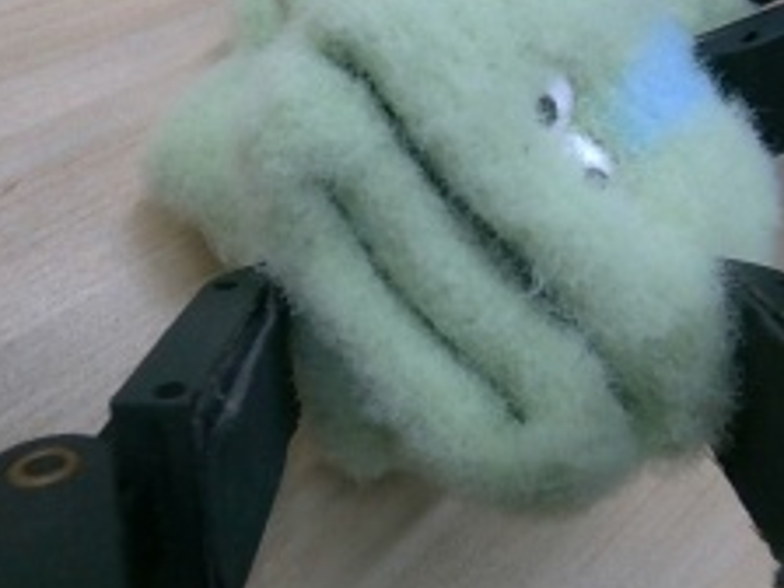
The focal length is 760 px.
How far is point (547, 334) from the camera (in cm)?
8.2
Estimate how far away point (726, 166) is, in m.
0.107
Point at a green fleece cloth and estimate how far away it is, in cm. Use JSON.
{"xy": [460, 141], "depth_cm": 8.5}
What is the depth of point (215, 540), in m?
0.066
